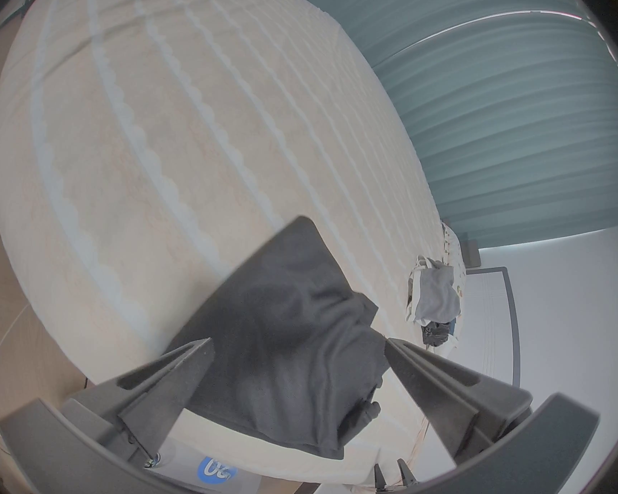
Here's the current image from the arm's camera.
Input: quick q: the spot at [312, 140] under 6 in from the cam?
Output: No
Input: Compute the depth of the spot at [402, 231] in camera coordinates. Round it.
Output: 19 in
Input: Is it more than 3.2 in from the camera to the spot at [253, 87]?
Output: Yes
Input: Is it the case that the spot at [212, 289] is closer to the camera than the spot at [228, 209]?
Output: Yes
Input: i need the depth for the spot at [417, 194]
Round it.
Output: 28 in
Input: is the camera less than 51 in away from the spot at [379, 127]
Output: Yes
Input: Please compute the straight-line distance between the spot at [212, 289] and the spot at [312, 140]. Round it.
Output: 10 in
